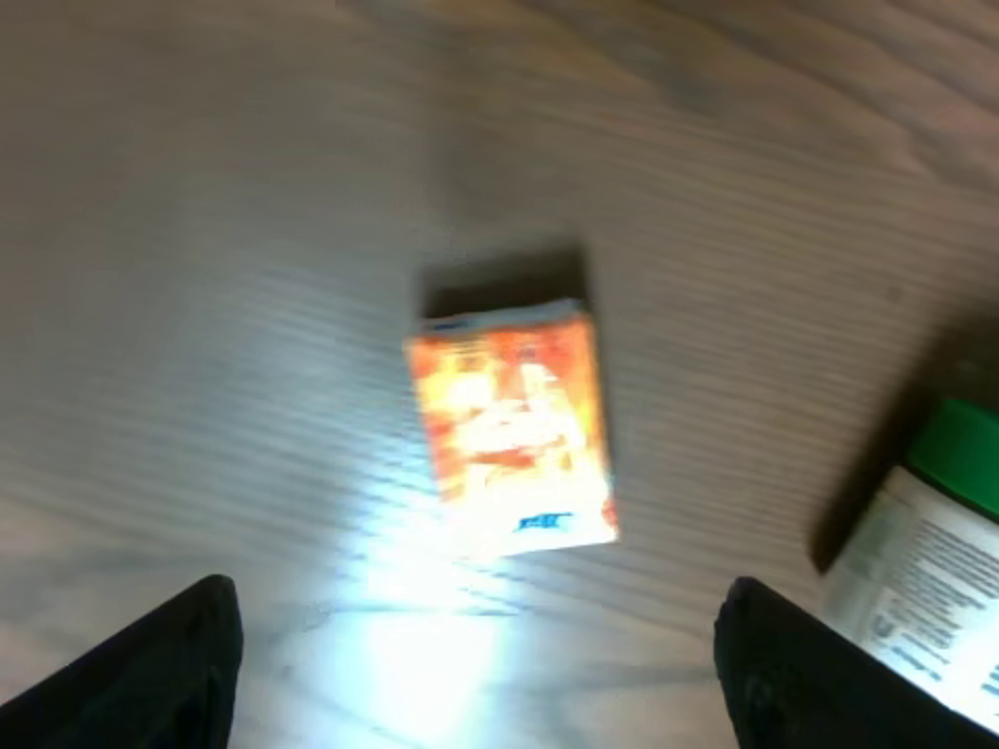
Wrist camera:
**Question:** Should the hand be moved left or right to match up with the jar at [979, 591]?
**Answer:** Right

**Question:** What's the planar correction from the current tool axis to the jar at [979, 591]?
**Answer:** Right by 139 millimeters, down by 61 millimeters

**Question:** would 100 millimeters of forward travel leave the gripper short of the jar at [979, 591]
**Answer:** Nope

